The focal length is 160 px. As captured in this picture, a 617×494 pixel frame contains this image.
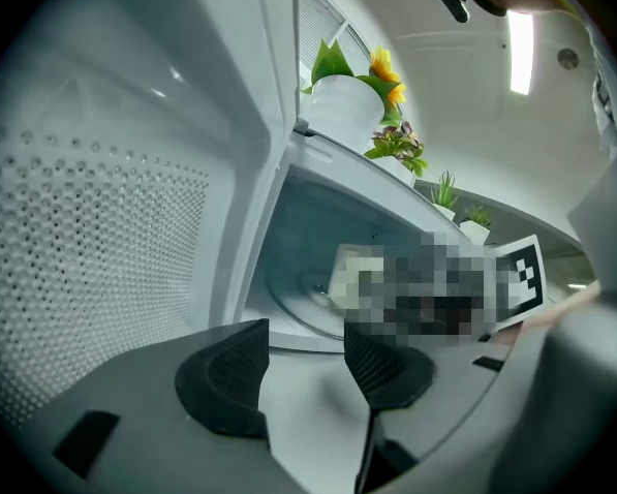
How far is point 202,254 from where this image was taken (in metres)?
0.067

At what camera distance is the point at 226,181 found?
0.064m

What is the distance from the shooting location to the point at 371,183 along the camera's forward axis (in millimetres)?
140

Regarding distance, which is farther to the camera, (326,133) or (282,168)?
(326,133)

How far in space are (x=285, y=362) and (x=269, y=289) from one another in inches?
4.42

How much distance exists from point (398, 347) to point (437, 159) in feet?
9.994

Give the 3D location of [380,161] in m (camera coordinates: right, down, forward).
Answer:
(0.124, -0.146, 0.232)

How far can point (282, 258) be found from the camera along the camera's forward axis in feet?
1.323

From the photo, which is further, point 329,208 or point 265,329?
point 329,208

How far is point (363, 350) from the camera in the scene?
7.3cm

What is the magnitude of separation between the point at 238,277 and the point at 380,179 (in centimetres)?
15.7

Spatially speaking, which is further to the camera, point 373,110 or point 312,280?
point 312,280

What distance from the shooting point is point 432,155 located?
1870 millimetres

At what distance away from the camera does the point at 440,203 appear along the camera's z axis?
0.856ft

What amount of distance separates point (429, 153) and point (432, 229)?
285.4 centimetres

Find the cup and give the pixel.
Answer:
[349, 280]

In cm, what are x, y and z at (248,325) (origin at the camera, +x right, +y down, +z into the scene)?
(-3.5, 4.5, 8.2)

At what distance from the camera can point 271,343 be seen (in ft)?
0.569
